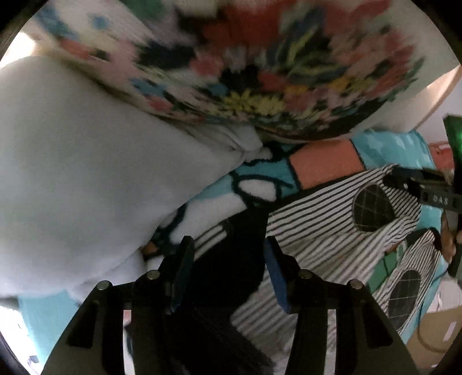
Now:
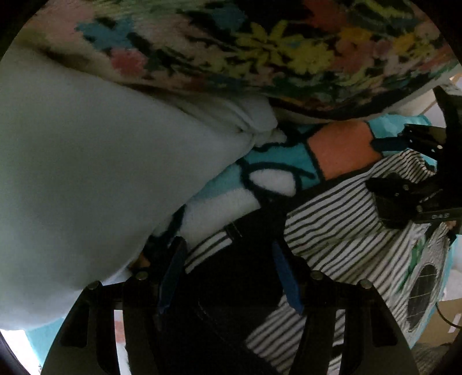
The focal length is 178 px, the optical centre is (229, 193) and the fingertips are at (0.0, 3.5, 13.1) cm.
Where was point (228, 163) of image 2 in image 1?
[223, 173]
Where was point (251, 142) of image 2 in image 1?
[242, 158]
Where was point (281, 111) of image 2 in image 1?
[265, 134]
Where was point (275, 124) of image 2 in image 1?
[260, 144]
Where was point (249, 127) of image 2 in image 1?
[239, 147]
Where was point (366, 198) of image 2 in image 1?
[341, 206]
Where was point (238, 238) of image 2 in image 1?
[231, 232]
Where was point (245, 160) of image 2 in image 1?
[235, 172]
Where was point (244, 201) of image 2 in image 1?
[234, 203]
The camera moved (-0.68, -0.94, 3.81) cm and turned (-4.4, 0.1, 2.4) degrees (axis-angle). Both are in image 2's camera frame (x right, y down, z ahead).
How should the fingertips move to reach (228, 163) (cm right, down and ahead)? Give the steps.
Same point in image 1: (223, 173)
Lens distortion: small
With the camera's turn undone = (223, 173) rotated by (4.4, -0.1, -2.4) degrees = (221, 159)
Disparity in x = 221 - 228 = -7 px, too small to triangulate
Estimated depth ~ 12.6 cm
Right of the camera = (x - centre x) * depth / focal length = (228 - 229) * 12.6 / 178 = -0.1 cm
Down from the camera = (y - centre y) * depth / focal length = (163 - 193) * 12.6 / 178 = -2.1 cm
From the fingertips = (right, down, depth) - fingertips = (-0.1, -2.1, 12.6) - (0.0, 3.5, 13.1) = (-0.1, -5.6, -0.5) cm
Is that point where the fingertips would close? no
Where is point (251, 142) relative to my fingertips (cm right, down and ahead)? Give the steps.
Same point in image 1: (242, 158)
Lens distortion: too large to triangulate
Estimated depth ~ 13.2 cm
Right of the camera ~ 1.7 cm
Down from the camera ~ -4.0 cm
From the fingertips = (right, down, depth) - fingertips = (1.7, -4.0, 13.2) - (0.0, 3.5, 13.1) = (1.7, -7.5, 0.1) cm
Is that point where the fingertips would close? no
